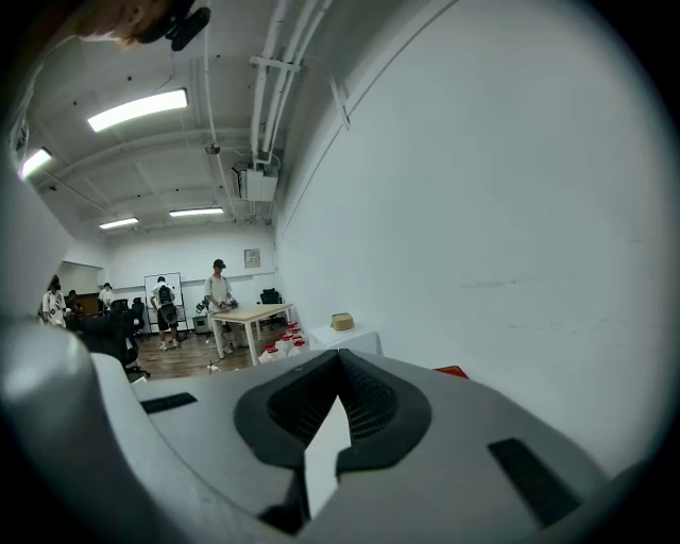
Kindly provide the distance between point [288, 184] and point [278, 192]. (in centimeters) 103
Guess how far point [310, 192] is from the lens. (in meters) 1.54
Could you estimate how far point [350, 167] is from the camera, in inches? 35
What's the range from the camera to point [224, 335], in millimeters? 2459
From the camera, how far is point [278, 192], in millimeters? 3402
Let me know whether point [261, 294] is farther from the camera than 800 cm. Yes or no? No.
